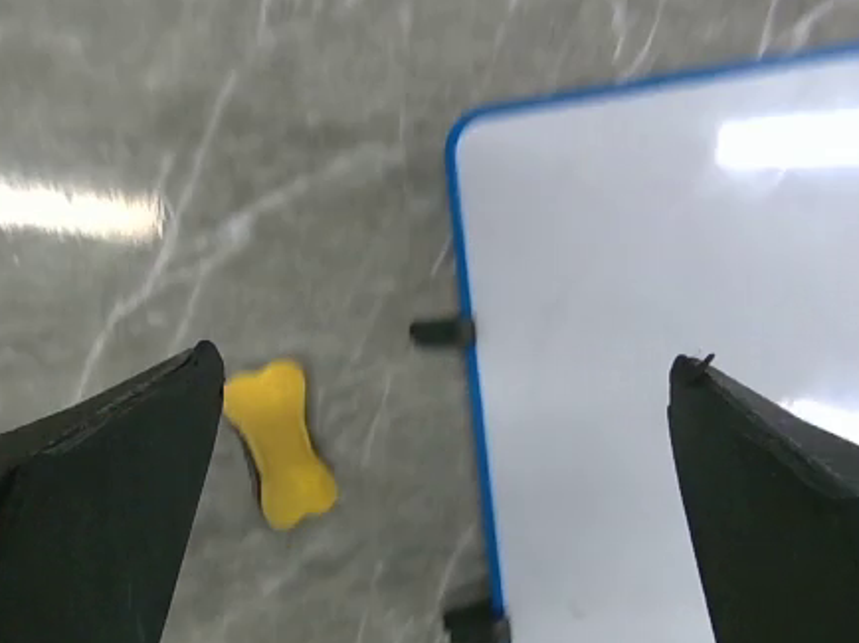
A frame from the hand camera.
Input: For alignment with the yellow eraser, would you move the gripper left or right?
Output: left
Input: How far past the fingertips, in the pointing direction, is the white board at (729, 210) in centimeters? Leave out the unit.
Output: 16.7
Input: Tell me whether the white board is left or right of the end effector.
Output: right
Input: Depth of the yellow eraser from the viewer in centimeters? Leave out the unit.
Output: 35.2
